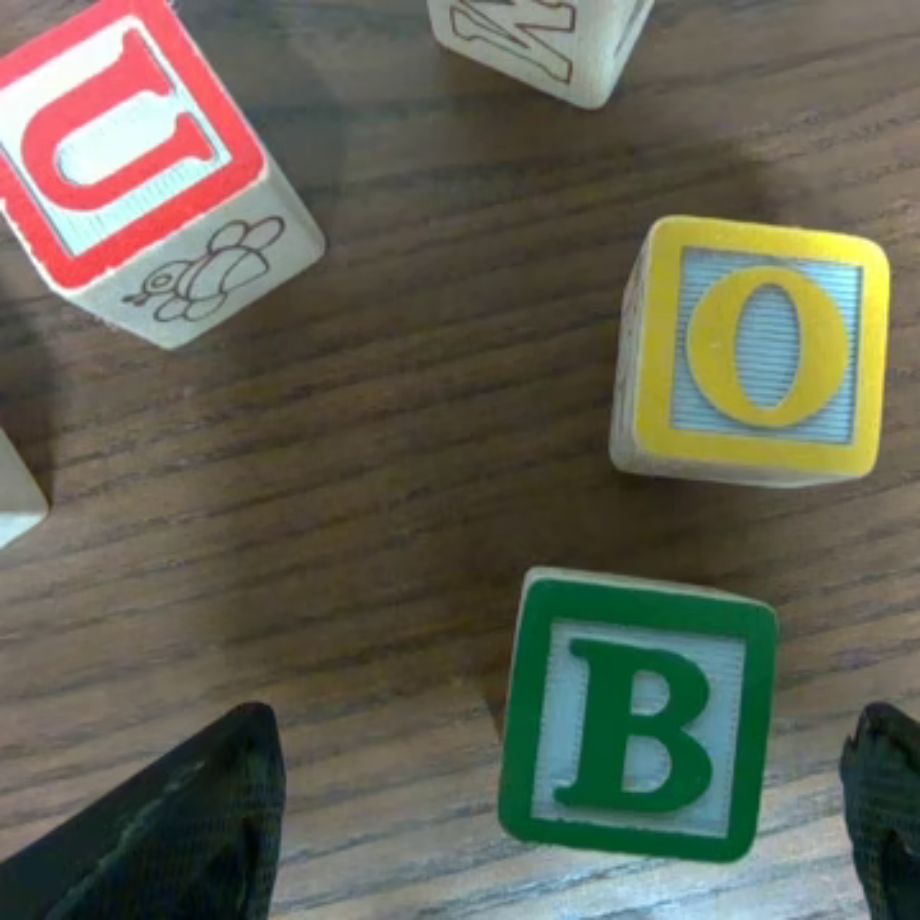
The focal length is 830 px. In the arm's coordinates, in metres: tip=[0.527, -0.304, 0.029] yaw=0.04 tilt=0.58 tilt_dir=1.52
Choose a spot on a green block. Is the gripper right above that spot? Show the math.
Green block: at (640, 698)
Going straight down, the gripper lands at: (550, 754)
Gap right in the picture ≈ 0.010 m
Gap up in the picture ≈ 0.007 m
Picture right, in the arm's axes = (cos(yaw), sin(yaw)) = (cos(0.04), sin(0.04)) = (0.999, 0.040)
Picture up, in the arm's axes = (-sin(yaw), cos(yaw)) = (-0.040, 0.999)
Move = gap right · picture right + gap up · picture up = 0.010 · (0.999, 0.040) + 0.007 · (-0.040, 0.999) = (0.010, 0.007) m
New position = tip + move = (0.527, -0.304) + (0.010, 0.007) = (0.537, -0.297) m
Distance to move = √(0.010² + 0.007²) = 0.012 m
Lined up (within 0.02 m)? 0.012 < 0.02, so yes
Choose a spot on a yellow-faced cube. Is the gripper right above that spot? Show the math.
Yellow-faced cube: at (752, 328)
Going straight down, the gripper lands at: (550, 754)
Gap right in the picture ≈ 0.023 m
Gap up in the picture ≈ 0.050 m
Picture right, in the arm's axes = (cos(yaw), sin(yaw)) = (cos(0.04), sin(0.04)) = (0.999, 0.040)
Picture up, in the arm's axes = (-sin(yaw), cos(yaw)) = (-0.040, 0.999)
Move = gap right · picture right + gap up · picture up = 0.023 · (0.999, 0.040) + 0.050 · (-0.040, 0.999) = (0.021, 0.051) m
New position = tip + move = (0.527, -0.304) + (0.021, 0.051) = (0.548, -0.253) m
Distance to move = √(0.021² + 0.051²) = 0.055 m
Lined up (within 0.02 m)? 0.055 ≥ 0.02, so no
